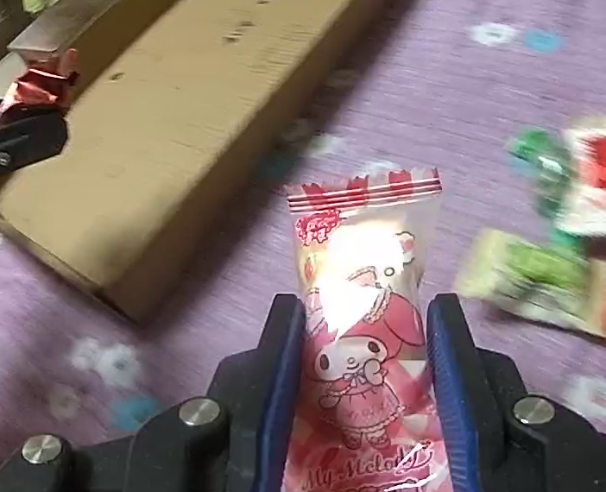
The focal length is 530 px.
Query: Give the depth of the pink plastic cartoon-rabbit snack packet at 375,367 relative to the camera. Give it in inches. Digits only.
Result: 4.3
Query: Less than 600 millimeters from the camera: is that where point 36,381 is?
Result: Yes
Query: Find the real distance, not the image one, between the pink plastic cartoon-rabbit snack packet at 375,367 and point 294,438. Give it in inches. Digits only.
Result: 0.9
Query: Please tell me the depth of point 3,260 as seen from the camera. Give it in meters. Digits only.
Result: 0.299
